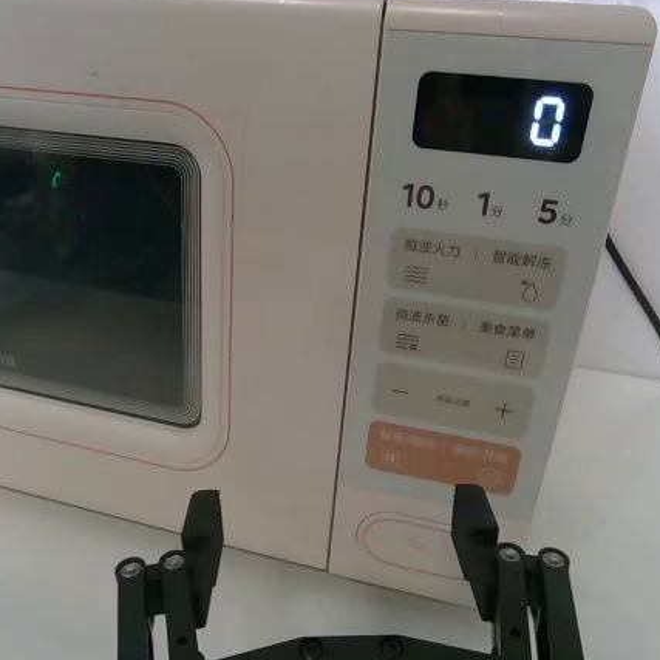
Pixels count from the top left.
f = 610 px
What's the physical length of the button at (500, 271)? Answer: 57 mm
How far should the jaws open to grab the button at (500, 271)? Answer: 21 mm
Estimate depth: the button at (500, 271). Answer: 207 mm
